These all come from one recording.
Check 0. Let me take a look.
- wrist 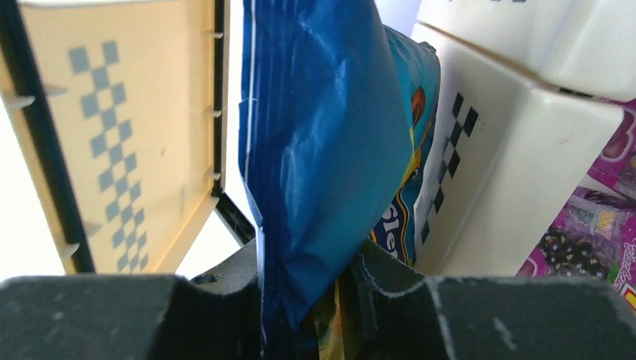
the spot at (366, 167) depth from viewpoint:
8.1 centimeters
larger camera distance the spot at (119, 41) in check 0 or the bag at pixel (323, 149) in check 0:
the spot at (119, 41) in check 0
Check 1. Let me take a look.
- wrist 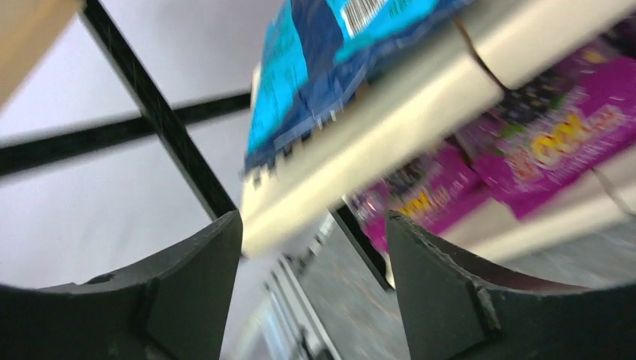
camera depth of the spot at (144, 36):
42.9 centimeters
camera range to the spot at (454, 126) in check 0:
17.8 centimeters
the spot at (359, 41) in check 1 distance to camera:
17.0 centimeters
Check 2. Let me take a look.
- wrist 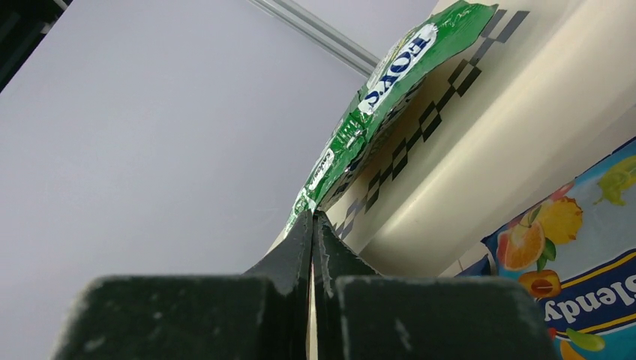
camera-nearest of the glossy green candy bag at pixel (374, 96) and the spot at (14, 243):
the glossy green candy bag at pixel (374, 96)
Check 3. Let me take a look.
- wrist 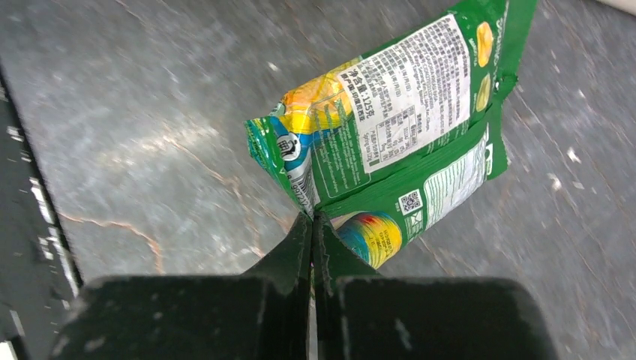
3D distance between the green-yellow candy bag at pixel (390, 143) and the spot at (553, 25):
20.0 centimeters
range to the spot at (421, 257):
22.7 centimeters
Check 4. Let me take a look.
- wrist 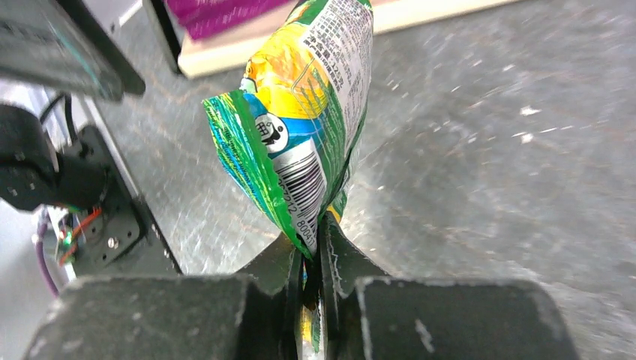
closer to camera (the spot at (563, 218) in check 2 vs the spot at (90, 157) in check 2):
the spot at (563, 218) in check 2
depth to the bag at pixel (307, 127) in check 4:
9.4 centimeters
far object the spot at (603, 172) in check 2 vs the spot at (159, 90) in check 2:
the spot at (159, 90) in check 2
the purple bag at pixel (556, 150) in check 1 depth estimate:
25.3 centimeters
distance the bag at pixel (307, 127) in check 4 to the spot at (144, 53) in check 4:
46.5 centimeters
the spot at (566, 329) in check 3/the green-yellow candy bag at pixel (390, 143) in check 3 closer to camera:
the green-yellow candy bag at pixel (390, 143) in check 3
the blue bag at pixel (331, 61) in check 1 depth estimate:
18.3 centimeters
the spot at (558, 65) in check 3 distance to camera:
23.6 centimeters
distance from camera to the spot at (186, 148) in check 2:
56.5 centimeters
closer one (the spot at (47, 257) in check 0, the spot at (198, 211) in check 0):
the spot at (47, 257) in check 0
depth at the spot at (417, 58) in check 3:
12.6 centimeters
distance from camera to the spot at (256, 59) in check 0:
6.4 centimeters
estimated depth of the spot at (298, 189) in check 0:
7.0 centimeters
